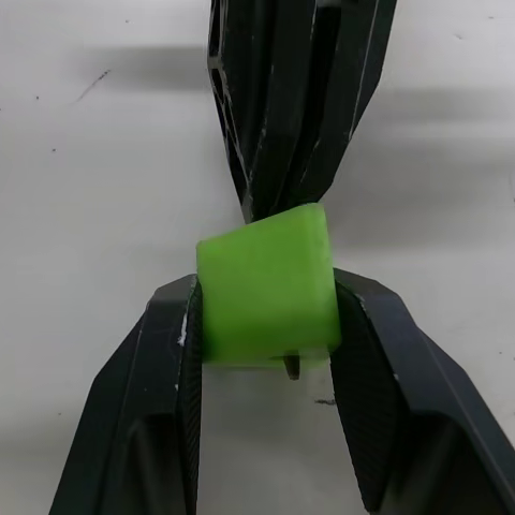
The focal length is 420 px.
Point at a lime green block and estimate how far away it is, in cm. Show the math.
Position in the image: (266, 283)
Edges: (203, 295), (333, 280)
Apparent span = √((333 − 203)² + (295 − 280)²) = 131 px
Actual span ≈ 2.6 cm
Distance from the camera = focal length × actual span ÷ apparent span = 420 × 2.6 ÷ 131 = 8.3 cm
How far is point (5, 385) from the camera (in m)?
0.09
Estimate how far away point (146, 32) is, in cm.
13.8
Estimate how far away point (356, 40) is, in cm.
7.4
